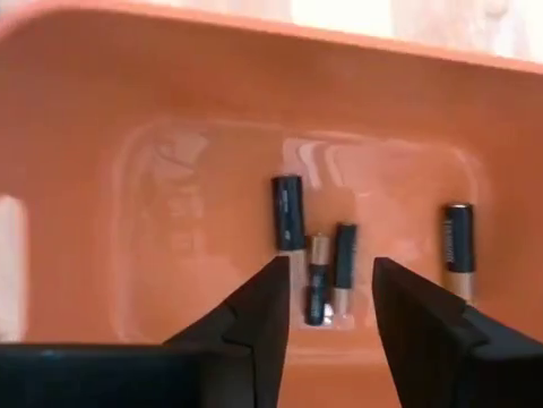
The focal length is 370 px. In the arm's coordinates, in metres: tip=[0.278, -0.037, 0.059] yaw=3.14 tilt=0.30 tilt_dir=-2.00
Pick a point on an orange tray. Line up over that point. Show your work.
Orange tray: at (70, 170)
Going straight down, the gripper lands at: (306, 233)
Offset right in the image ≈ -0.093 m
Offset up in the image ≈ 0.029 m
Image right, in the arm's axes = (cos(yaw), sin(yaw)) = (cos(3.14), sin(3.14)) = (-1.000, 0.002)
Image up, in the arm's axes = (-sin(yaw), cos(yaw)) = (-0.002, -1.000)
Move = offset right × image right + offset up × image up = -0.093 × (-1.000, 0.002) + 0.029 × (-0.002, -1.000) = (0.093, -0.029) m
Target = tip + move = (0.278, -0.037) + (0.093, -0.029) = (0.371, -0.066) m
Distance to move = √(0.093² + (-0.029)²) = 0.097 m
Lined up before the move (within 0.02 m)? 0.097 ≥ 0.02, so no
